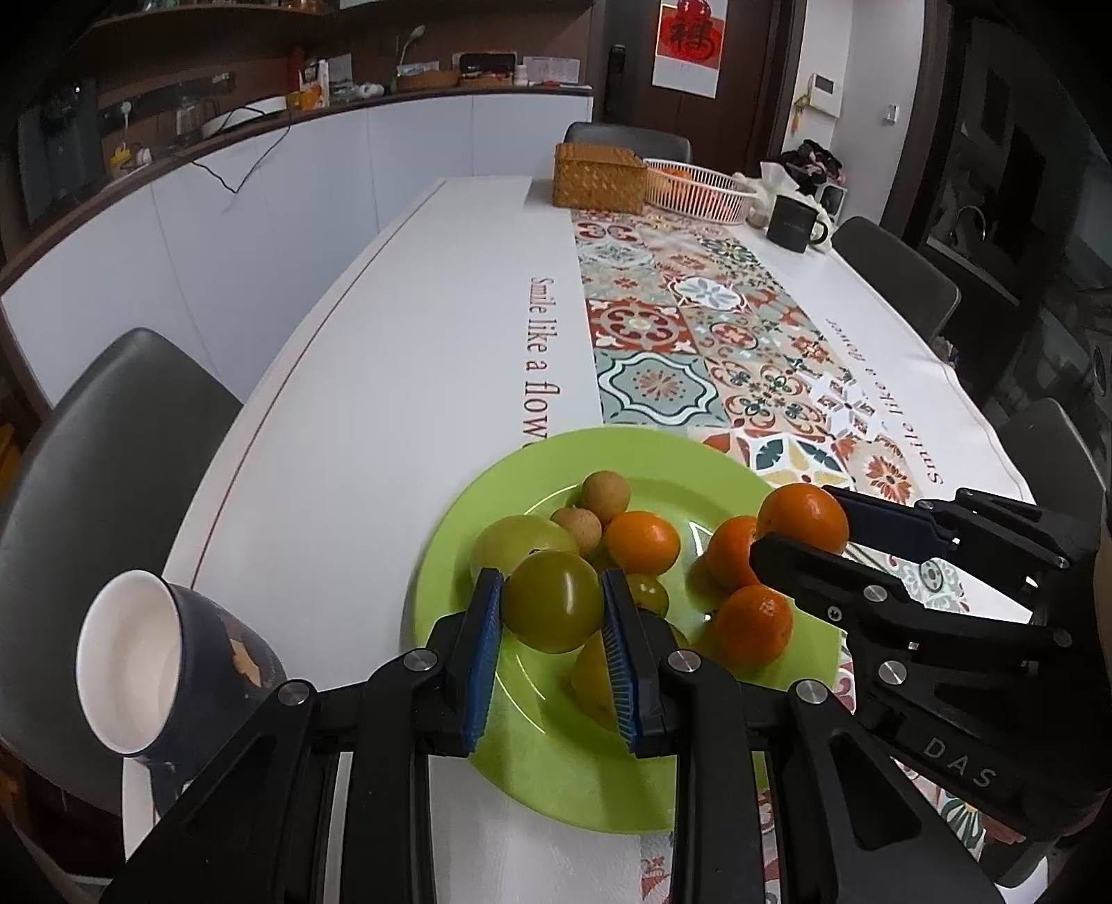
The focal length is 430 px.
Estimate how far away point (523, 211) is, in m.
0.61
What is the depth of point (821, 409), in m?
0.33
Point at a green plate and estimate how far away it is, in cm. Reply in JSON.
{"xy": [542, 748], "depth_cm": 15.1}
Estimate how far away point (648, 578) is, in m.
0.19
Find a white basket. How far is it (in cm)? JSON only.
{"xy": [712, 196], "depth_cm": 61.3}
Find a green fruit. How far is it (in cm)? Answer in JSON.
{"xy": [554, 594], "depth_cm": 10.1}
